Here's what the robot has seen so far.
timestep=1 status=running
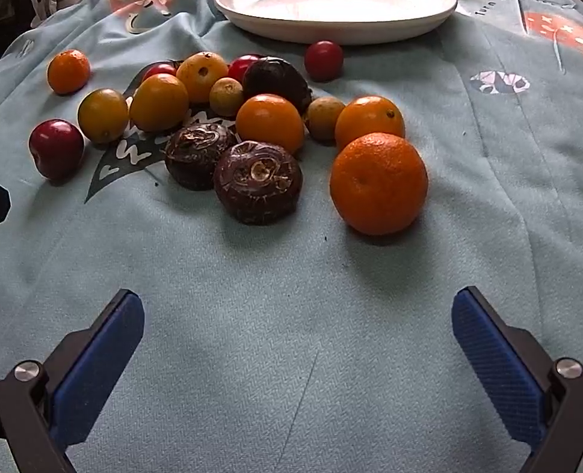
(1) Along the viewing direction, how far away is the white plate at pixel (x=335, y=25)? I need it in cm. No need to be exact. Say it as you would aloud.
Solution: Twenty-four centimetres.
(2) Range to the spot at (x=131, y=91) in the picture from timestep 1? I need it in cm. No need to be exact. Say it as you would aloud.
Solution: Twenty-eight centimetres.
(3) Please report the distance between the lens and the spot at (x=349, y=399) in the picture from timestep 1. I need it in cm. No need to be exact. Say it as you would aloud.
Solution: Twelve centimetres.
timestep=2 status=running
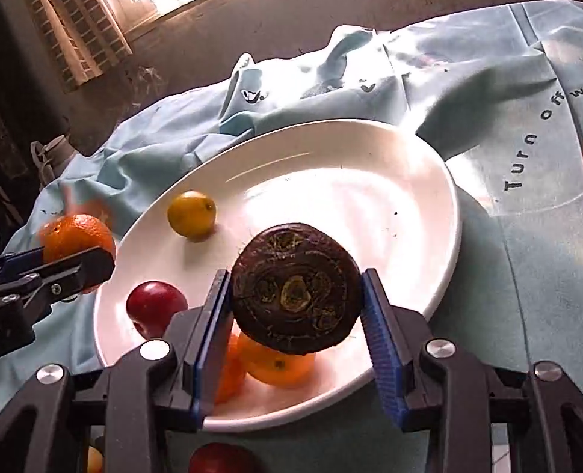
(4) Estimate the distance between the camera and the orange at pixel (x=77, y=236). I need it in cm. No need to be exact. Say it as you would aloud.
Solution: Eighteen centimetres.
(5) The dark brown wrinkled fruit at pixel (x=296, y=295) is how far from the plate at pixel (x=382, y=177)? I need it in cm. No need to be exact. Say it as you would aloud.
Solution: Seventeen centimetres.
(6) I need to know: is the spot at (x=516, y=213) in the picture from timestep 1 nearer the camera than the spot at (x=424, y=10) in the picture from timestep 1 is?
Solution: Yes.
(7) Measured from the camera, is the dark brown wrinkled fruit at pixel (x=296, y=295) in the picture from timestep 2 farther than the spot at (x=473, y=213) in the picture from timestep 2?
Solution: No.
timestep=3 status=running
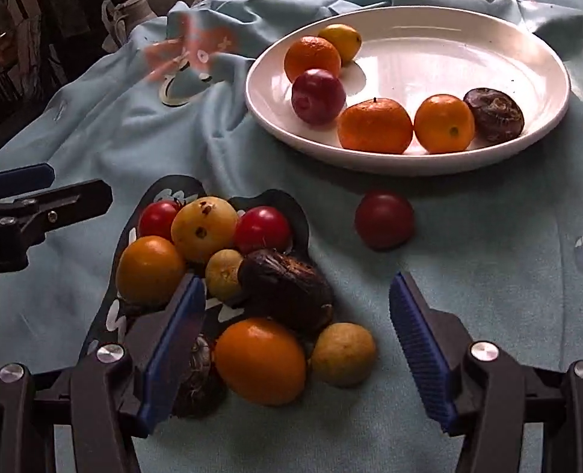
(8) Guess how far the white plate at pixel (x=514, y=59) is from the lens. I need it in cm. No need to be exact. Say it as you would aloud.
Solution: Twenty-five centimetres.
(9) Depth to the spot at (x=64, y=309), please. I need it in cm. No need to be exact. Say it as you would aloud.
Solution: Twenty-one centimetres.
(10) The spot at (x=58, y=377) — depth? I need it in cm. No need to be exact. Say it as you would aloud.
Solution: Seven centimetres.
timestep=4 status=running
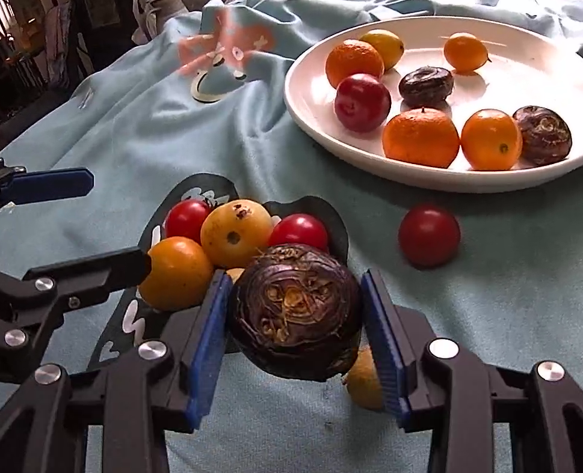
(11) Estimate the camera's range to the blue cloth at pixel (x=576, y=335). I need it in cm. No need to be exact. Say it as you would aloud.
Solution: Thirteen centimetres.
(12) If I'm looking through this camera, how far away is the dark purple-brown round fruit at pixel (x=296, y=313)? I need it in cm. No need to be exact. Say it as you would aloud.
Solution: Eleven centimetres.
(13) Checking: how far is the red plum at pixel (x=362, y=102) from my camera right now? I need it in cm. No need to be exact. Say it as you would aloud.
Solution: Twenty-two centimetres.
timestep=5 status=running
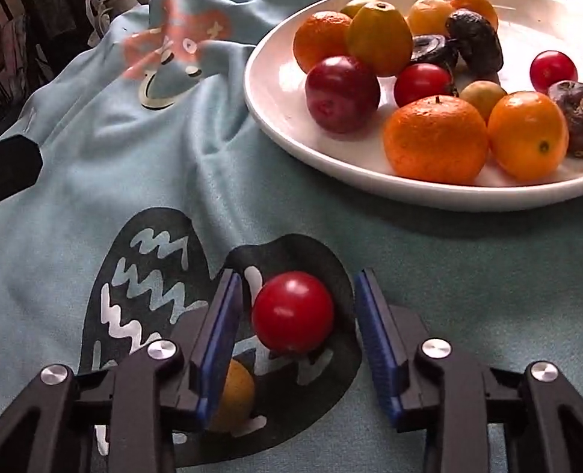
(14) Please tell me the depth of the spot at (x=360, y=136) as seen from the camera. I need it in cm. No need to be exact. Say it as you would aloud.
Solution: Eighteen centimetres.
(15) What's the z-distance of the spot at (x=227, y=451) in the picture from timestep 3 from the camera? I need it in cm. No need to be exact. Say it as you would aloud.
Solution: Fourteen centimetres.
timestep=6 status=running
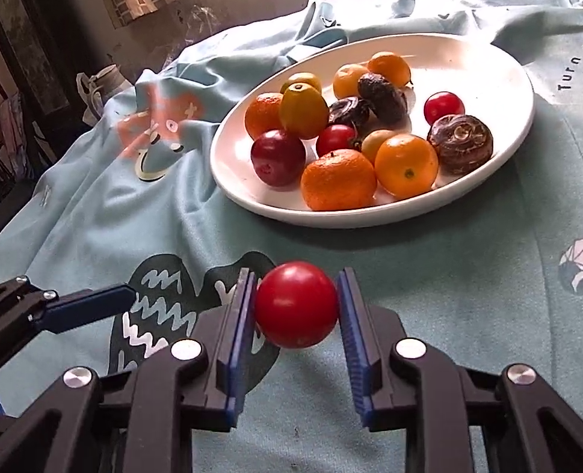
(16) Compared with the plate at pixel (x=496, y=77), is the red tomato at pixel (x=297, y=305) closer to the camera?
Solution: Yes.
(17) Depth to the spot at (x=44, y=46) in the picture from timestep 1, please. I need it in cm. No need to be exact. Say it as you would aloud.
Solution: Thirty-five centimetres.
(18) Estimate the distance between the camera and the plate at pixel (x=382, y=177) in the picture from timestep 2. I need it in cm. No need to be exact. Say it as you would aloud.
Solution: Twenty-six centimetres.
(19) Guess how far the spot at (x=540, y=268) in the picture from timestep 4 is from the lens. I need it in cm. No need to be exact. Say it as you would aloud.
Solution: Fifteen centimetres.
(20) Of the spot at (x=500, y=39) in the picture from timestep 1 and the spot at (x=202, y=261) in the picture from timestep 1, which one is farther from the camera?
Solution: The spot at (x=500, y=39) in the picture from timestep 1.
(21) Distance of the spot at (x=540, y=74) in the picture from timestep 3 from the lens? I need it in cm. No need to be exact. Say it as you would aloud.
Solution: Twenty-three centimetres.
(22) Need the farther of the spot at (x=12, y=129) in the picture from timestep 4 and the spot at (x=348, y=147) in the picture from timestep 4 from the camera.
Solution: The spot at (x=12, y=129) in the picture from timestep 4.
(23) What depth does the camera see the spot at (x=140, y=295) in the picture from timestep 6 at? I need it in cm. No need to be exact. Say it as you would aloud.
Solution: Twenty-five centimetres.
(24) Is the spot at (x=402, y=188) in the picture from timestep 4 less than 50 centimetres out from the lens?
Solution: Yes.
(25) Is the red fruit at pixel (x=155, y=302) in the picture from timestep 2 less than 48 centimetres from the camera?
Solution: Yes.
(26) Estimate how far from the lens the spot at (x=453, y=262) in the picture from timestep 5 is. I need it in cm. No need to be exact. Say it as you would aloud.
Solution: Thirteen centimetres.
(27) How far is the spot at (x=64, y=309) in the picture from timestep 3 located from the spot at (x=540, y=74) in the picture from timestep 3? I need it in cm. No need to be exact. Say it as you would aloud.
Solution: Thirty-nine centimetres.
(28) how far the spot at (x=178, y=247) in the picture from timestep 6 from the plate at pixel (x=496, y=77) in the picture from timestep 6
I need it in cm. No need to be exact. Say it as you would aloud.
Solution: Twenty-eight centimetres.
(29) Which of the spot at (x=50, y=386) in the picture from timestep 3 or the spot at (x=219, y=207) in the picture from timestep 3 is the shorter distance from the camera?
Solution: The spot at (x=50, y=386) in the picture from timestep 3.
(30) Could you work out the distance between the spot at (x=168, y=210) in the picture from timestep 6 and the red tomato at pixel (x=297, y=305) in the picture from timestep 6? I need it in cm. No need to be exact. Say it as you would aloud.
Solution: Twenty-two centimetres.
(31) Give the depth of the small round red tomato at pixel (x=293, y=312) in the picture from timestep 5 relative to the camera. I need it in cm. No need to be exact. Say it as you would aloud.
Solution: Twelve centimetres.
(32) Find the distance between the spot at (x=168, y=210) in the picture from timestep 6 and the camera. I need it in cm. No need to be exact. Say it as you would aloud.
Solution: Thirty centimetres.
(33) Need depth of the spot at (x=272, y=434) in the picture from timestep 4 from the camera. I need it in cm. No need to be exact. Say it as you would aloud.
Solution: Fourteen centimetres.
